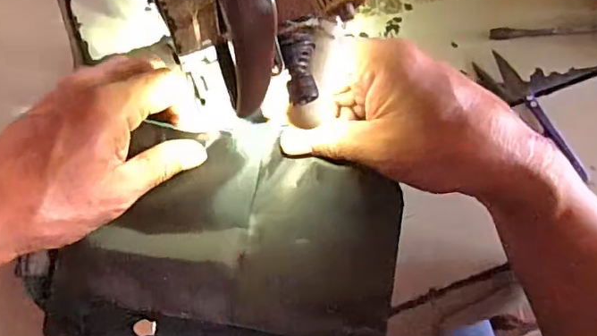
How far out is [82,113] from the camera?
233 mm

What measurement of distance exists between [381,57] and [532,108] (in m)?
0.148

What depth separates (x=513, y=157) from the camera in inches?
10.12

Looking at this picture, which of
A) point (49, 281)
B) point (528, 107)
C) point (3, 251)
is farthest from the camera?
point (528, 107)

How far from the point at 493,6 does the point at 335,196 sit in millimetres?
177

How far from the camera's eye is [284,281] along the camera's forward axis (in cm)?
30.6

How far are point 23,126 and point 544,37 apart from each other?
1.061 feet

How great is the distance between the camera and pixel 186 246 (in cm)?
30.2

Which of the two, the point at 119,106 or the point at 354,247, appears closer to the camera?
the point at 119,106

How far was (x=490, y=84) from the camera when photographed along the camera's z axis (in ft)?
1.188

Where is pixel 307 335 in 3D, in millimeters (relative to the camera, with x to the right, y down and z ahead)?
(4, 94, 305)

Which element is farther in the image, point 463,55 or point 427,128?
point 463,55

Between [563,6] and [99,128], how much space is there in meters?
0.313

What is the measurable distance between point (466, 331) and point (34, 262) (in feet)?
1.282

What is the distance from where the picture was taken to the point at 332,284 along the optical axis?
1.007ft

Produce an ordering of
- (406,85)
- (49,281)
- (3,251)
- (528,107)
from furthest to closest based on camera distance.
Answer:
(528,107) → (49,281) → (406,85) → (3,251)

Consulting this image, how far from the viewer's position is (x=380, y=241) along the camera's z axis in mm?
305

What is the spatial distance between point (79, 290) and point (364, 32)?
9.38 inches

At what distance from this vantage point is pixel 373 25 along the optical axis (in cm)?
35.8

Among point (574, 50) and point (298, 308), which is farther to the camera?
point (574, 50)

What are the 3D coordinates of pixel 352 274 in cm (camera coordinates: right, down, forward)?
(3.0, 6.0, 30.7)

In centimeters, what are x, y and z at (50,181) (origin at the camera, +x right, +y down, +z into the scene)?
(-10.8, 0.6, 22.6)

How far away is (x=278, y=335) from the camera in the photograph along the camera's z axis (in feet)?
0.996
